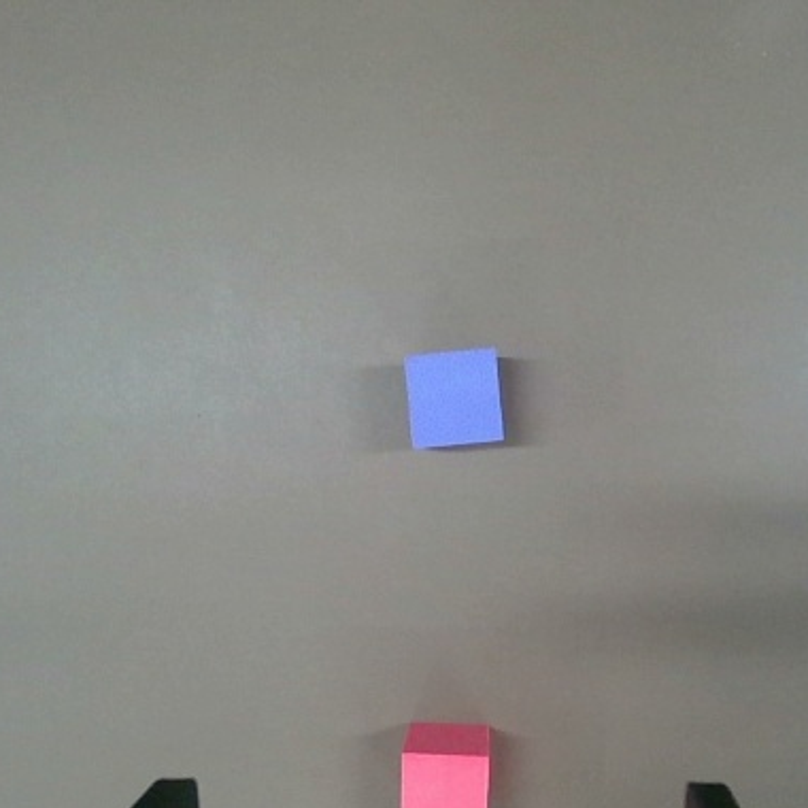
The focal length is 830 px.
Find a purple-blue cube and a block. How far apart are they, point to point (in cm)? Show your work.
Purple-blue cube: pixel (451, 383), depth ≈ 53.8 cm
Block: pixel (447, 755), depth ≈ 56.9 cm
Offset in the image plane ≈ 25.2 cm
Depth offset = 56.9 - 53.8 = 3.1 cm
Total distance = sqrt(offset in the image plane^2 + depth offset^2) = sqrt(25.2^2 + 3.1^2) = 25.4 cm
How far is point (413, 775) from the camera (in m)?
0.57
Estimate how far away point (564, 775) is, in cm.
63.1
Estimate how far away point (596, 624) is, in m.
0.62
